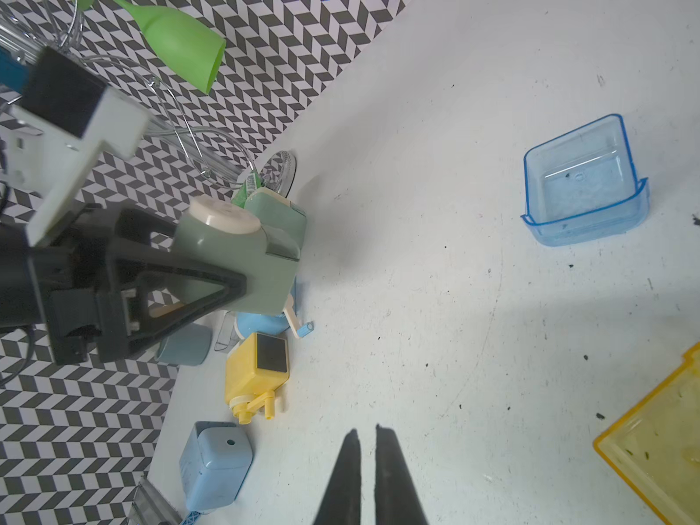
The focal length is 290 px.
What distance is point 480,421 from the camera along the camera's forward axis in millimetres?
178

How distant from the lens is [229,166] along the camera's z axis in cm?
78.2

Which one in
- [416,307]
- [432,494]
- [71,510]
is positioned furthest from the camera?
[71,510]

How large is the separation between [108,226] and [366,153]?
0.879ft

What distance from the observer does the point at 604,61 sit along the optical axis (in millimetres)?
202

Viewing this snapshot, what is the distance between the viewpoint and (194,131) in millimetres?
686

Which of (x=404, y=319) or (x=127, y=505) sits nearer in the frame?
(x=404, y=319)

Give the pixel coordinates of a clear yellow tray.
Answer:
[683,436]

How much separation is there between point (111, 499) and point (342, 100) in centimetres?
81.2

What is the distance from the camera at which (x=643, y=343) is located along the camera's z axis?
0.14 m

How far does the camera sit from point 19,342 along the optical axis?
515mm

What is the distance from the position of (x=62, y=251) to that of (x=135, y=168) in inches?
28.60

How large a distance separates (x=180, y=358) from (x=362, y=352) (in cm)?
41.9

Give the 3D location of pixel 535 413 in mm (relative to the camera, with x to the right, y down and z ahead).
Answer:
(101, 77, 162)

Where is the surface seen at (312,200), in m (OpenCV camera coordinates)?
(-0.053, -0.080, 0.411)

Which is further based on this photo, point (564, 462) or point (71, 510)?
point (71, 510)

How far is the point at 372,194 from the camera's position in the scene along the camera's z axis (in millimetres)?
322

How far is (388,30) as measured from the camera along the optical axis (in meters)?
0.43
